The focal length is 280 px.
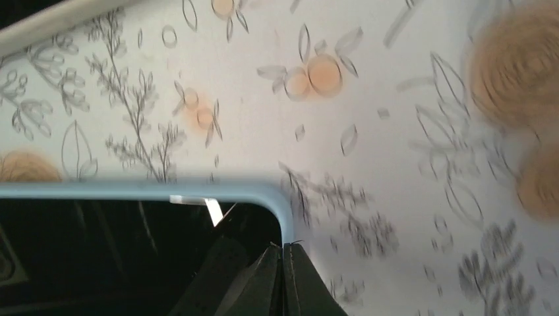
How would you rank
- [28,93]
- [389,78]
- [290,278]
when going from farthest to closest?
1. [28,93]
2. [389,78]
3. [290,278]

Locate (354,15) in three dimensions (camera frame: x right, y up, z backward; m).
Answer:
(0.024, 0.047, -0.091)

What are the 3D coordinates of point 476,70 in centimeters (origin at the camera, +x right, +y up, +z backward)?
(6.3, 2.9, -9.0)

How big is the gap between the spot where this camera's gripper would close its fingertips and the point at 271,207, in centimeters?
2.0

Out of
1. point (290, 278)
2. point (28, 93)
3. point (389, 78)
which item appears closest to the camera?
point (290, 278)

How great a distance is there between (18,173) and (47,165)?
0.016 meters

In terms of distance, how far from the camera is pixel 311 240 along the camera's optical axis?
11.4cm

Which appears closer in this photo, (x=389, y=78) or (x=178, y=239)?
(x=389, y=78)

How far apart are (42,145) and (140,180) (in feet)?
0.152

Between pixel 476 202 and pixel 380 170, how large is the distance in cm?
3.6

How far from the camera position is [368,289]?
0.379 feet

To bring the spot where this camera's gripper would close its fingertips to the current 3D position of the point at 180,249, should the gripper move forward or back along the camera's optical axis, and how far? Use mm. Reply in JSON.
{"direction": "forward", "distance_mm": 21}

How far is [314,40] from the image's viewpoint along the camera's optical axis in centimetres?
9.5

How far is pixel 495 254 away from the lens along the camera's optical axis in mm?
104

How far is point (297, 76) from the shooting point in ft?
0.323

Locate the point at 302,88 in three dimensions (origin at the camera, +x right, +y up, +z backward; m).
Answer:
(0.008, 0.025, -0.099)

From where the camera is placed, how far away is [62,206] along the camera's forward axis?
0.395 feet

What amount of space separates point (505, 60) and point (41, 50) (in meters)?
0.166

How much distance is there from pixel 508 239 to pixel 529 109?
0.155 feet

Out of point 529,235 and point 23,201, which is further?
point 23,201

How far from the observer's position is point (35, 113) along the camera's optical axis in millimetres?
117

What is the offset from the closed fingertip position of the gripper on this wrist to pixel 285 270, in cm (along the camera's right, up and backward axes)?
(-0.1, 0.4, 1.9)

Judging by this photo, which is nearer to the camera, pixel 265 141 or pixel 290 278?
pixel 290 278

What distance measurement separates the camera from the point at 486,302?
11.0cm

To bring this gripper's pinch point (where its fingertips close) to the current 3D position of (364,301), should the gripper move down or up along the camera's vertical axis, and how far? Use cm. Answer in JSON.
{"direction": "down", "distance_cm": 2.5}

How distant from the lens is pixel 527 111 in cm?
9.1

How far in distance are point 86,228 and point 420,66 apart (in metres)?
0.147
